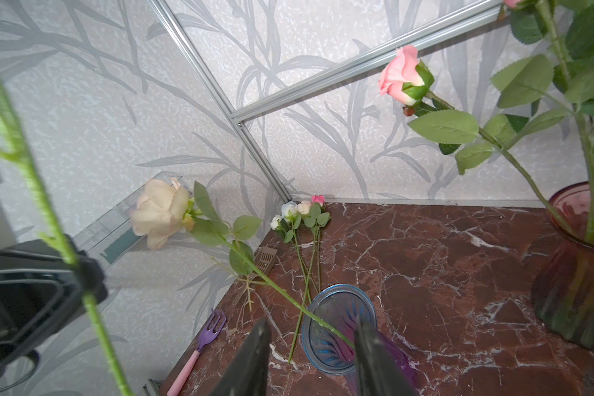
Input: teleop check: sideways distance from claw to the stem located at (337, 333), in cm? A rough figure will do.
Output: Right by 4 centimetres
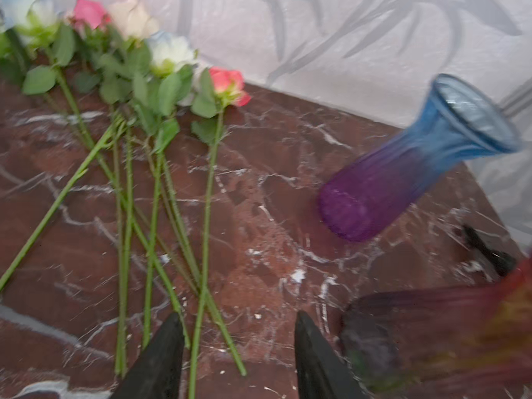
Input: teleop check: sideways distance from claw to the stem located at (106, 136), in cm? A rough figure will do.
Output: Left by 17 centimetres
